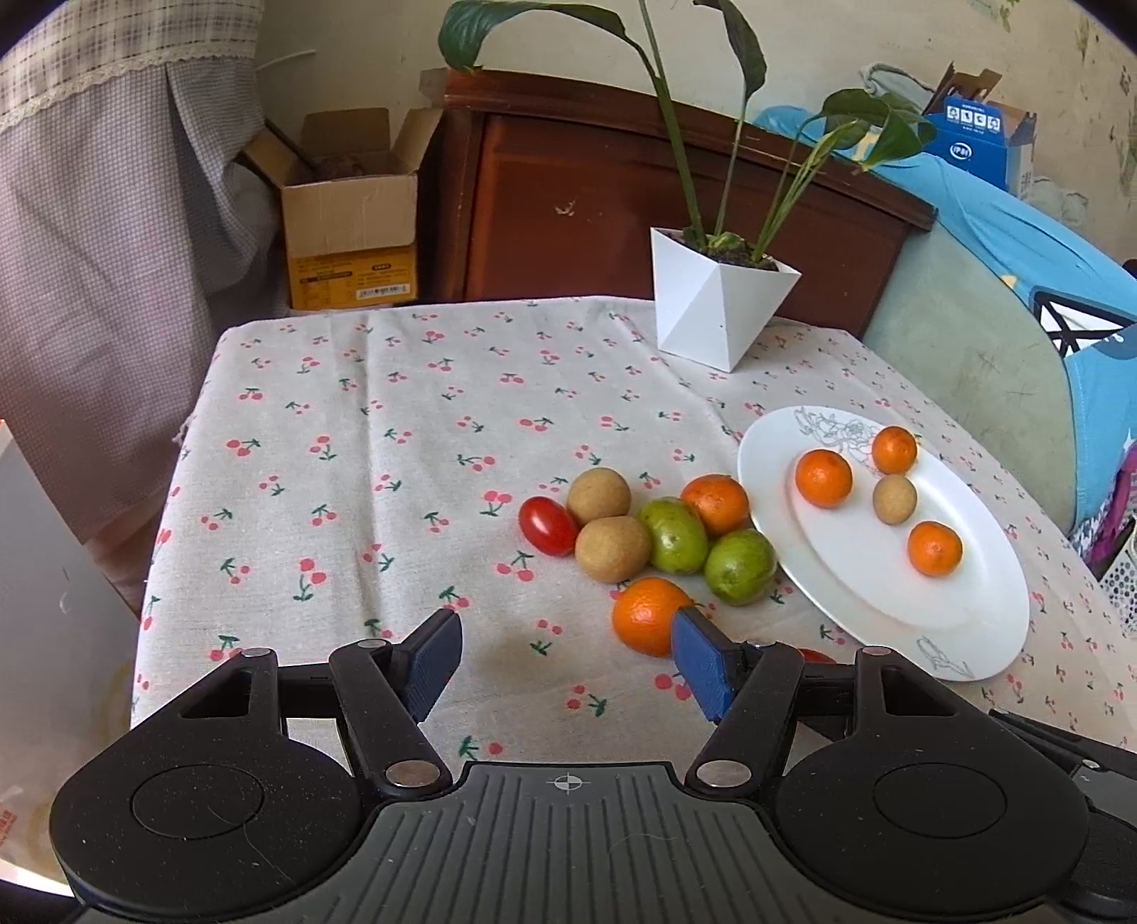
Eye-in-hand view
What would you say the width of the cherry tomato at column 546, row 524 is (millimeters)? Close to 19mm.
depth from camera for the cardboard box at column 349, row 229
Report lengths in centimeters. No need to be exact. 40cm.
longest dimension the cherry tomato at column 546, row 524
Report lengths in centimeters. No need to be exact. I'd guess 3cm.
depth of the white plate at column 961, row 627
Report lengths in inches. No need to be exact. 8in, roughly.
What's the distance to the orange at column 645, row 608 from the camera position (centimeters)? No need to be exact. The orange at column 645, row 608 sits about 18cm away.
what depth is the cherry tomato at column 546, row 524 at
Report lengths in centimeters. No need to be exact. I'd say 21cm.
